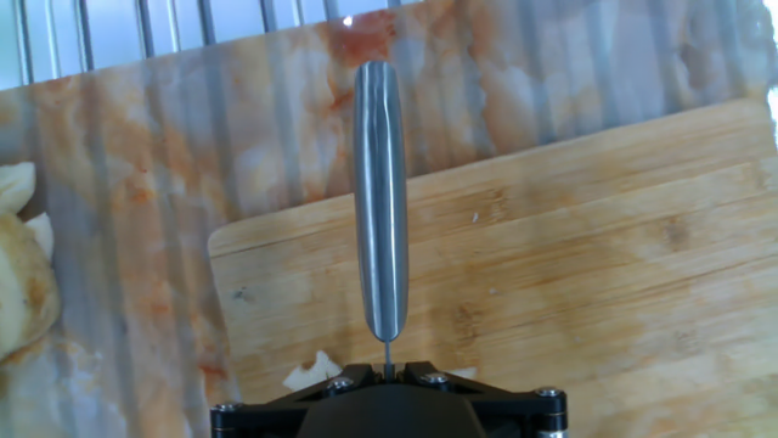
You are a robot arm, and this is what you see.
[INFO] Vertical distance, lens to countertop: 34.2 cm
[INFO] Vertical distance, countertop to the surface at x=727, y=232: 1.6 cm
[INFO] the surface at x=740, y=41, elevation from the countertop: 0.0 cm
